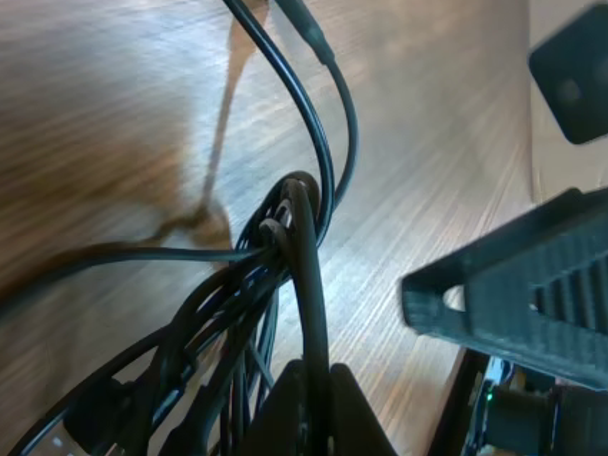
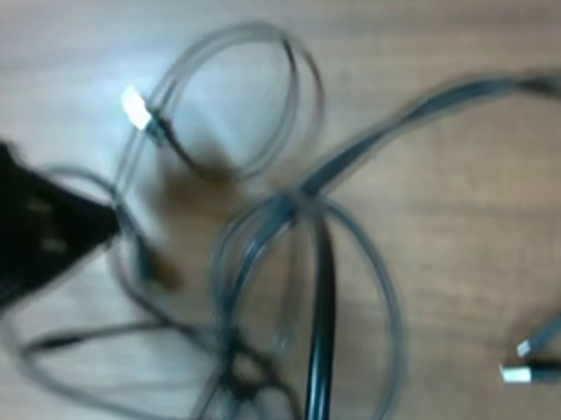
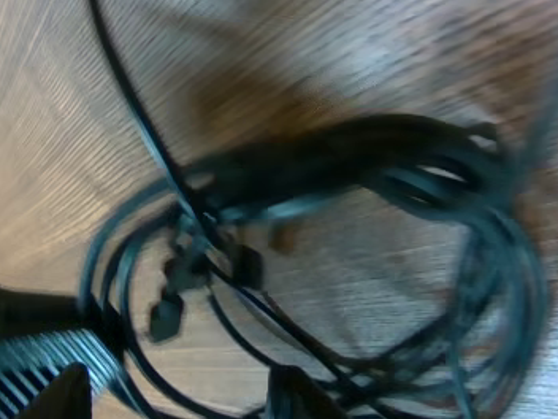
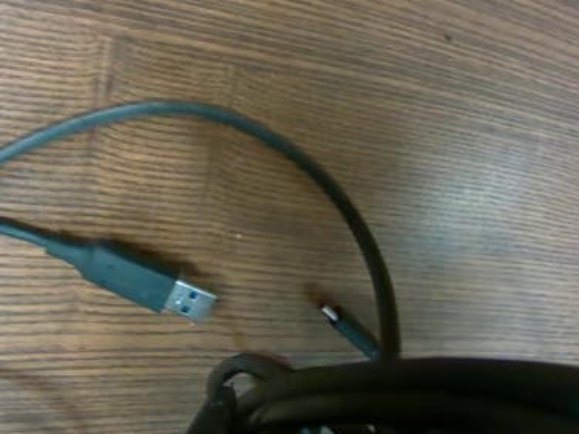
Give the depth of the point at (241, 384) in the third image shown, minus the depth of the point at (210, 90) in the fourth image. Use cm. 12.3
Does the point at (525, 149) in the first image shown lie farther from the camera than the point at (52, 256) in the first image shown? yes
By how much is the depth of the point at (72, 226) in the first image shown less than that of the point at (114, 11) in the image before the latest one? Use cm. 5.8
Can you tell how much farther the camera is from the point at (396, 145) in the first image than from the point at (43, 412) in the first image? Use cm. 19.1
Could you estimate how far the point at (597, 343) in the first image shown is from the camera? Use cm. 10.2
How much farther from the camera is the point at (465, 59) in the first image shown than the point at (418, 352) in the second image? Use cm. 14.5
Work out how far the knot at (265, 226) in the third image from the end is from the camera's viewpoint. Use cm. 34.9
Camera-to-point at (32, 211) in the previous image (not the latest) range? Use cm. 34.4
